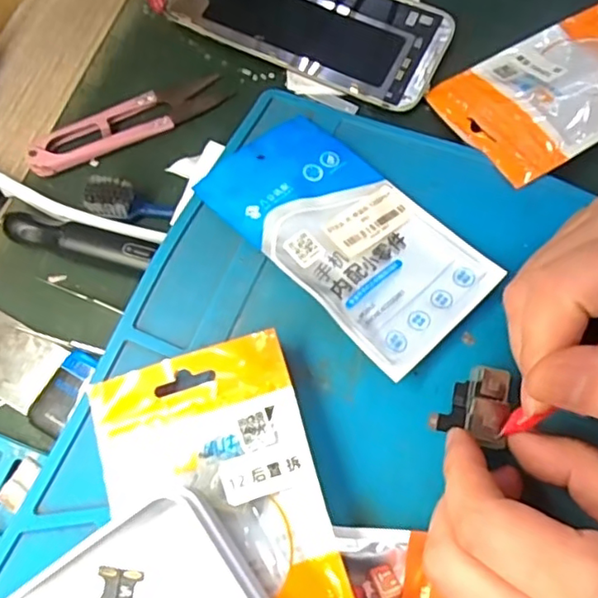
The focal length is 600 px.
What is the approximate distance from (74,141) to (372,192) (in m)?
0.14

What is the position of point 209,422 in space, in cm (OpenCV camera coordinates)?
(-3.3, 4.5, 21.9)

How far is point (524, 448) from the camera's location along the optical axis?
0.22 meters

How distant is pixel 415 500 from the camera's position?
0.23 meters

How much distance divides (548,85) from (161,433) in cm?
24.7

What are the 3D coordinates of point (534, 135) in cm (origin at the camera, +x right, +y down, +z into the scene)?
(11.3, -7.9, 28.7)

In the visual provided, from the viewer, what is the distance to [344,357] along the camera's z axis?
9.53 inches

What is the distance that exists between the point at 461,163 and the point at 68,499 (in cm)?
22.2

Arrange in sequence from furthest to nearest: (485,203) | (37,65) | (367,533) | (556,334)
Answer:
(37,65) > (485,203) > (367,533) > (556,334)

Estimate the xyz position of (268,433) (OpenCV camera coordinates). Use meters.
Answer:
(-0.011, 0.049, 0.217)

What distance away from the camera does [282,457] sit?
214 millimetres

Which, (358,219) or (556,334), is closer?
(556,334)

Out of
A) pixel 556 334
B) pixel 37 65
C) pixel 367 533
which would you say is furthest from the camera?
pixel 37 65

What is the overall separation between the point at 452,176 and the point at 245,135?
9.9 centimetres

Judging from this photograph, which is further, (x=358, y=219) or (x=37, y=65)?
(x=37, y=65)

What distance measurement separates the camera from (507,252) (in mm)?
262

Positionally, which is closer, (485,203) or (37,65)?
(485,203)

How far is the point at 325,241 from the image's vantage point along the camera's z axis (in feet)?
0.83

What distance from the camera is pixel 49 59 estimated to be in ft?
1.02

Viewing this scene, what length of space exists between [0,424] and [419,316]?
0.17 m

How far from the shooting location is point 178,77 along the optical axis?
0.31 meters

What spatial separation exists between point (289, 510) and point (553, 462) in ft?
0.31

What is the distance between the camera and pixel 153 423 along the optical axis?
222 millimetres
